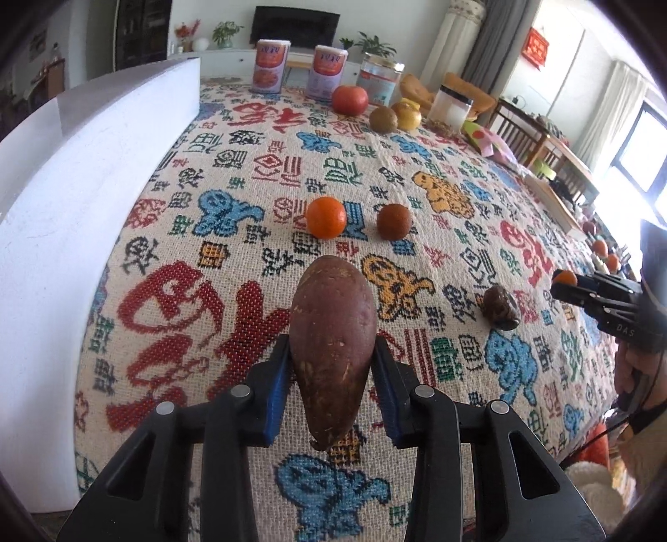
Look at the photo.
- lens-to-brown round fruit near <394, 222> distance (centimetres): 20
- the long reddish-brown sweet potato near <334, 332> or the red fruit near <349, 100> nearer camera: long reddish-brown sweet potato
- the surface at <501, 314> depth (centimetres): 17
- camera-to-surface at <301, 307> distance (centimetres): 10
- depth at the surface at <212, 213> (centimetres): 19
